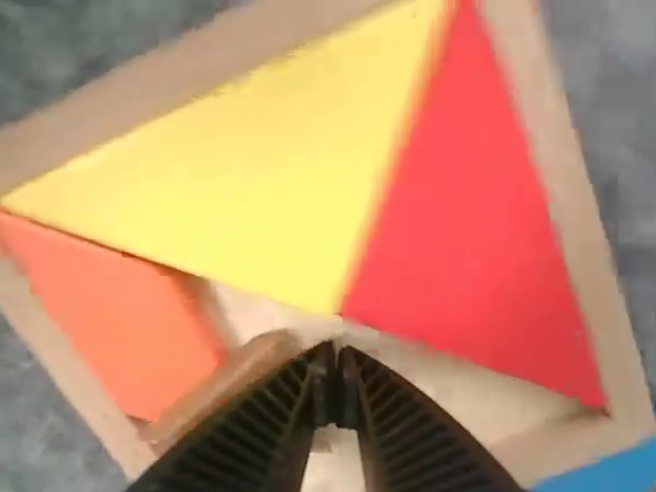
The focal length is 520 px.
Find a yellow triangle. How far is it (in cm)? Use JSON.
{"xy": [249, 189], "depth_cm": 10.1}
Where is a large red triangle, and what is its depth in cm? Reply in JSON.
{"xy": [461, 273], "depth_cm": 11.0}
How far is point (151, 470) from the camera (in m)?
0.084
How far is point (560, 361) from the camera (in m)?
0.119
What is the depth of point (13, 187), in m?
0.101
